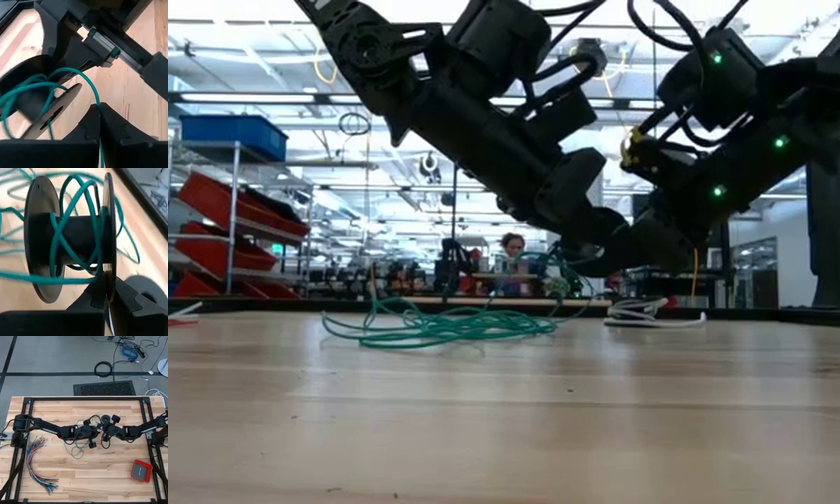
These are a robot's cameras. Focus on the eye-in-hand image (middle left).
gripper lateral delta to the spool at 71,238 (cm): left by 2
